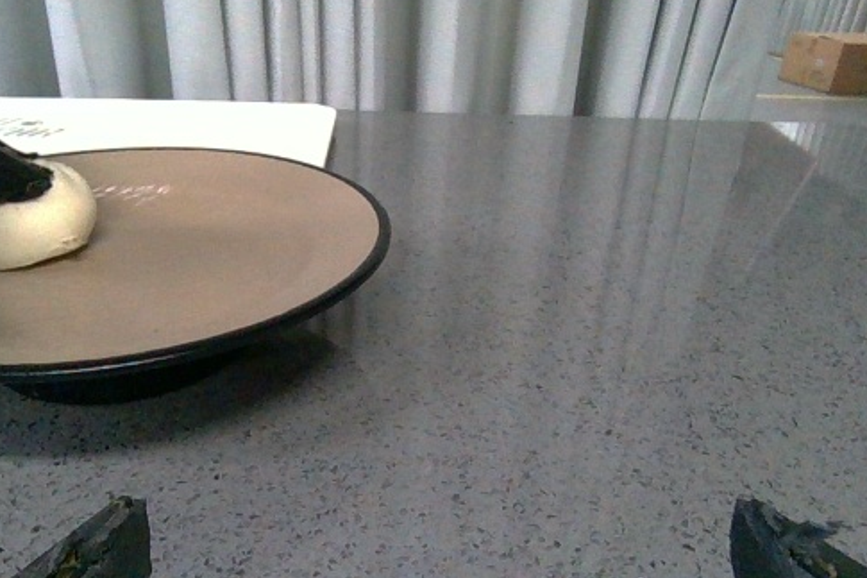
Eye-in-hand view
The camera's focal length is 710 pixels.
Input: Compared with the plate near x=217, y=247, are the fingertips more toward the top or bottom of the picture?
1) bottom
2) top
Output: 1
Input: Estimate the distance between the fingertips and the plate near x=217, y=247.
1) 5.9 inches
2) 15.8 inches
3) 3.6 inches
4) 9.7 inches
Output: 4
